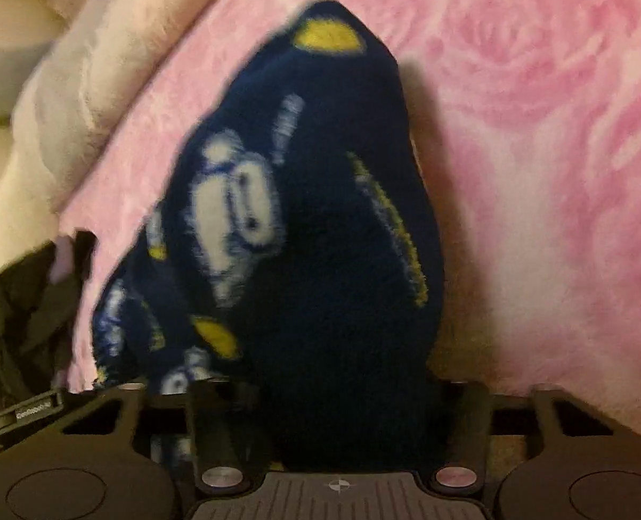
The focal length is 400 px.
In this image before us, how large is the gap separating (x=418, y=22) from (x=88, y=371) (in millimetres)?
733

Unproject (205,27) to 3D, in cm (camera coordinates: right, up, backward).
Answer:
(-17.6, 35.0, -50.9)

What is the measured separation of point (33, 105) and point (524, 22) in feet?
4.245

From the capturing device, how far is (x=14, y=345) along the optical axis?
683 millimetres

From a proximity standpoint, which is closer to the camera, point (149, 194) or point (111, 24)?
point (149, 194)

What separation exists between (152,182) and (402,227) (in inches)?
18.41

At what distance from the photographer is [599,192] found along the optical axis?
0.130m

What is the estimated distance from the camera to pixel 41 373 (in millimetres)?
717

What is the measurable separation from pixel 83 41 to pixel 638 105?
3.811 ft

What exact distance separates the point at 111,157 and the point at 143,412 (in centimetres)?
84.6

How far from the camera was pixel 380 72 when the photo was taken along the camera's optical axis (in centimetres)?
17.2

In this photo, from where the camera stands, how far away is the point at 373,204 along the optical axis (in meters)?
0.141

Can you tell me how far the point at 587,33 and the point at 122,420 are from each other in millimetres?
232

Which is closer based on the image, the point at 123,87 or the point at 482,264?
the point at 482,264

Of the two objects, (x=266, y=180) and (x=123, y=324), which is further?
(x=123, y=324)

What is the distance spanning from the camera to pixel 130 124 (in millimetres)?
690

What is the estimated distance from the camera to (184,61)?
21.32 inches

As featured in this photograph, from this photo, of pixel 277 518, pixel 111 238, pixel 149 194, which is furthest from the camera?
pixel 111 238

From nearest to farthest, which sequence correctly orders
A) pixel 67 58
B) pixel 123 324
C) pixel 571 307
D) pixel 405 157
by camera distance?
1. pixel 571 307
2. pixel 405 157
3. pixel 123 324
4. pixel 67 58

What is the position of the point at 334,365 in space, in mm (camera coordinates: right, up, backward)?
(4, -35, -128)

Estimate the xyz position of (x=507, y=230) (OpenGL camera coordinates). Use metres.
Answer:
(0.081, 0.013, -0.159)

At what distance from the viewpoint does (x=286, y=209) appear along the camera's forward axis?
144 mm

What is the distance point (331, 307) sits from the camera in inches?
5.45
